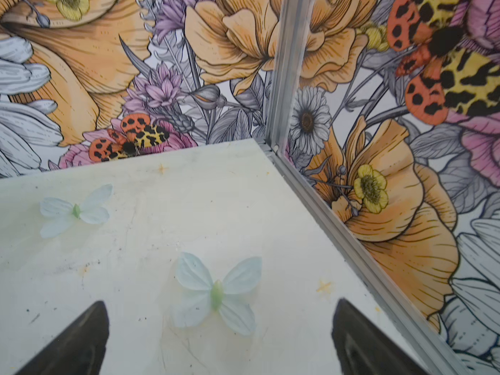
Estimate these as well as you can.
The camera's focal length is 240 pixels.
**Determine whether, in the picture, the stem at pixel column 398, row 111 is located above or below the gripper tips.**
The stem at pixel column 398, row 111 appears above the gripper tips in the picture.

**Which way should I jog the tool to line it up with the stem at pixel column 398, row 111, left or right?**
The stem at pixel column 398, row 111? right.

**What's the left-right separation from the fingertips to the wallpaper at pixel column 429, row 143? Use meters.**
From here, 0.229 m right.

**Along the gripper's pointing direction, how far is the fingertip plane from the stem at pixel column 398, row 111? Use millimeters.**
224 mm more.

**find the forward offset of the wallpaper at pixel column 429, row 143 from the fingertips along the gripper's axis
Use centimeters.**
Approximately 18.4 cm.

